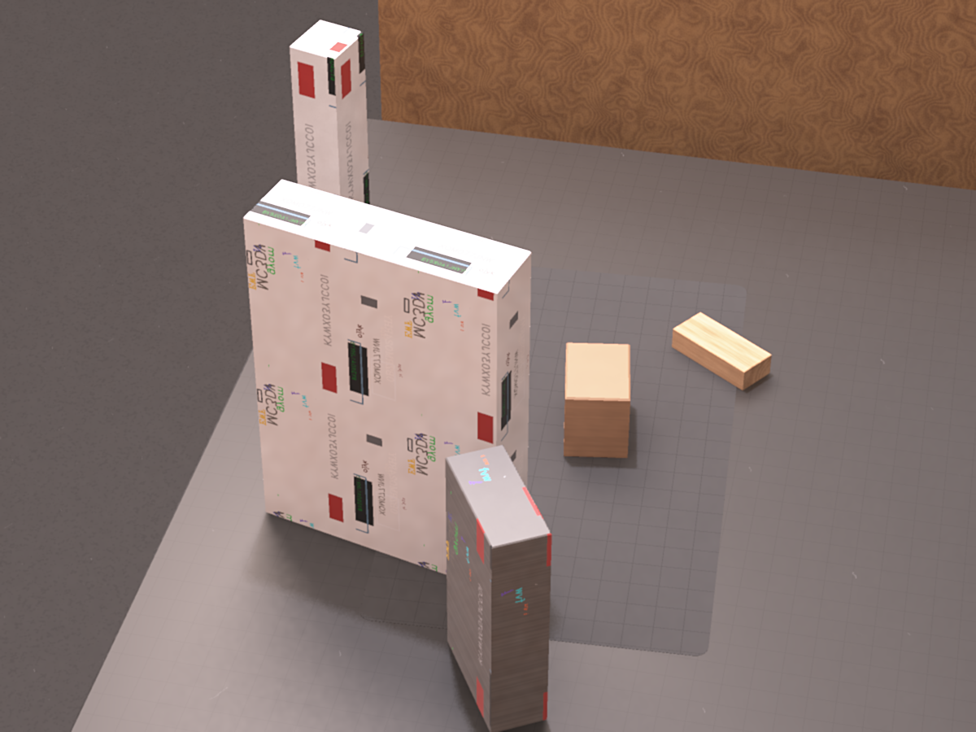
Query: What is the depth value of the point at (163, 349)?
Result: approx. 2.87 metres
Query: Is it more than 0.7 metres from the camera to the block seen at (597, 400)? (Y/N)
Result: Y
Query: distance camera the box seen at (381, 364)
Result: approx. 1.58 metres
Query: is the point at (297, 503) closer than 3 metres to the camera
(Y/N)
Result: Y
